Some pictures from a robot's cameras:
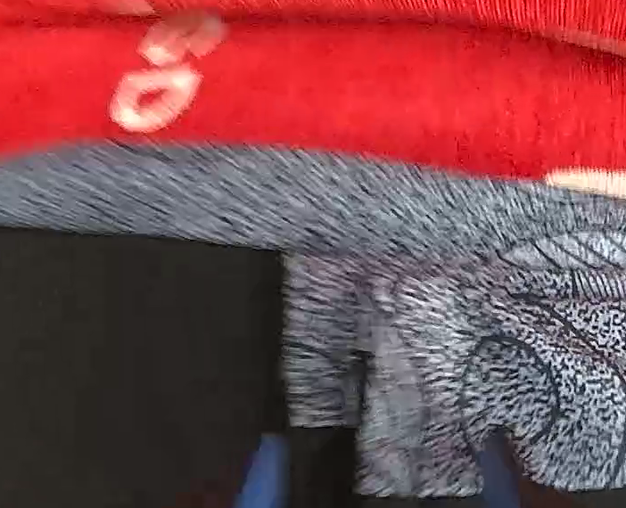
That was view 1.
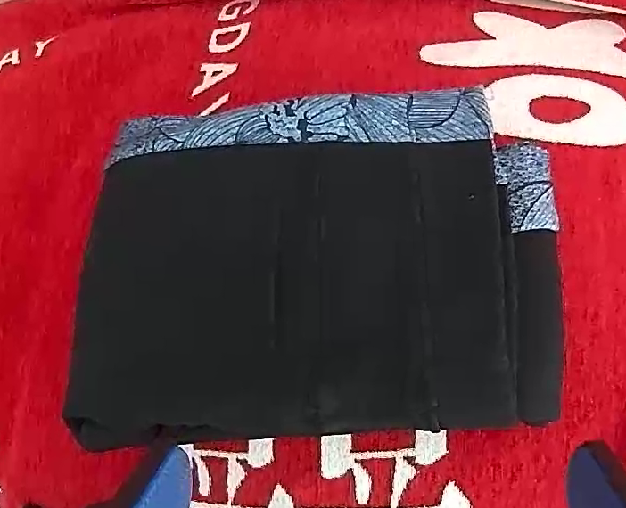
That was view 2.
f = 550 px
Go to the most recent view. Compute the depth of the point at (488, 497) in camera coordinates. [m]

0.308

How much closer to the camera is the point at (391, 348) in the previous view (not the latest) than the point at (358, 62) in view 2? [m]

0.267

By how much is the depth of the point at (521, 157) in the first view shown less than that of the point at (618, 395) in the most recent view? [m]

0.114

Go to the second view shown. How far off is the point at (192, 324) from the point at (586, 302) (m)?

0.245

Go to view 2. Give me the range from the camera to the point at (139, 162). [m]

0.340

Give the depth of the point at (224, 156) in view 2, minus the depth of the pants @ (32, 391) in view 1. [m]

0.163

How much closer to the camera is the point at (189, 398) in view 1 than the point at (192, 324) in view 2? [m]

0.154

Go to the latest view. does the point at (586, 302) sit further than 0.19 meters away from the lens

Yes

